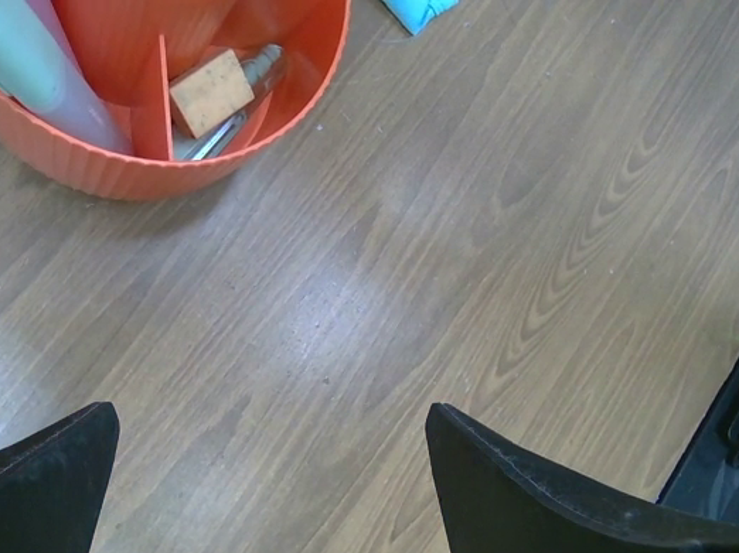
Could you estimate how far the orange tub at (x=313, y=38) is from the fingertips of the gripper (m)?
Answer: 0.157 m
